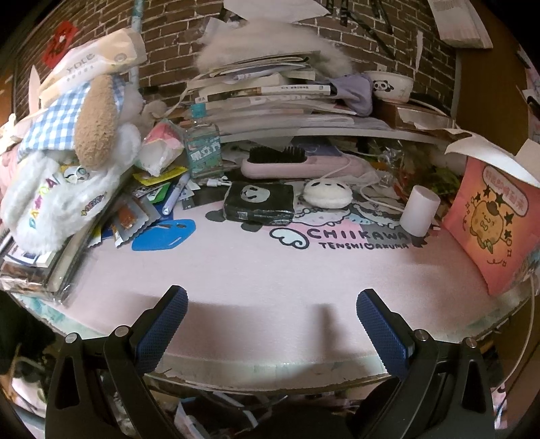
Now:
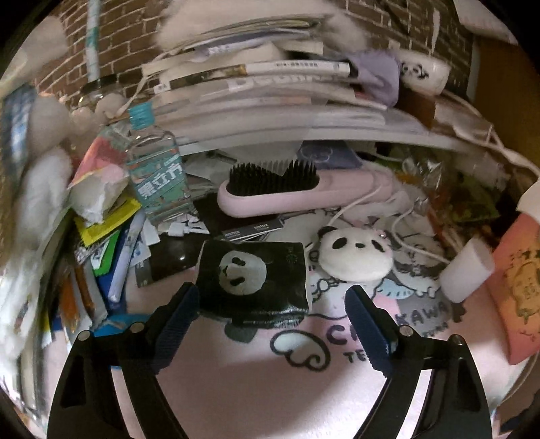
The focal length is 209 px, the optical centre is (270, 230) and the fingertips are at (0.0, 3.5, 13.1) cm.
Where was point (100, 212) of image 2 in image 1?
[159, 167]
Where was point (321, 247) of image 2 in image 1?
[305, 188]
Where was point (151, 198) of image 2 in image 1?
[198, 161]
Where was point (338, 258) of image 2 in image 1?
[314, 190]
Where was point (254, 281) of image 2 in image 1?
[262, 197]
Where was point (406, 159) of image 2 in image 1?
[381, 155]
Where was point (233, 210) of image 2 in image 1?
[251, 173]
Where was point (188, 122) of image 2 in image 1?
[222, 122]
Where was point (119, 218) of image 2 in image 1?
[170, 175]
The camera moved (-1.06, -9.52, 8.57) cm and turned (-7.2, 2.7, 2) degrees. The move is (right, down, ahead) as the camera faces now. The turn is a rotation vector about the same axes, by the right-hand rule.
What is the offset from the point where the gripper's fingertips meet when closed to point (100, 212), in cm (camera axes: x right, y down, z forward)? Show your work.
Same point in image 1: (159, 167)
Lens distortion: too large to triangulate
Estimated depth ≈ 14.8 cm
Right of the camera ≈ -16.1 cm
Down from the camera ≈ -1.7 cm
Offset = (right, down, depth) − fingertips = (-16.1, -1.7, 14.8) − (0.0, 3.5, 13.1) = (-16.1, -5.2, 1.7) cm
Between the fingers? no
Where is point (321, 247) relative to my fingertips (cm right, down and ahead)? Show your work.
Same point in image 1: (305, 188)
Lens distortion: small
Without the rotation = (305, 188) rotated by (7.2, -2.7, -2) degrees = (294, 159)
Shift in y = 159 − 247 = -88 px
Pixels from centre = 159 − 230 = -71 px
Depth = (focal length × move down − pixels from centre × move ahead) / shift = (209 × (-9.52) − (-71) × 8.57) / (-88) = (-1989.68 − (-608.47)) / (-88) = -1381.21 / (-88) = 15.7 cm
Right of the camera ≈ 4.0 cm
Down from the camera ≈ 1.3 cm
Offset = (right, down, depth) − fingertips = (4.0, 1.3, 15.7) − (0.0, 3.5, 13.1) = (4.0, -2.2, 2.6) cm
Between the fingers? no
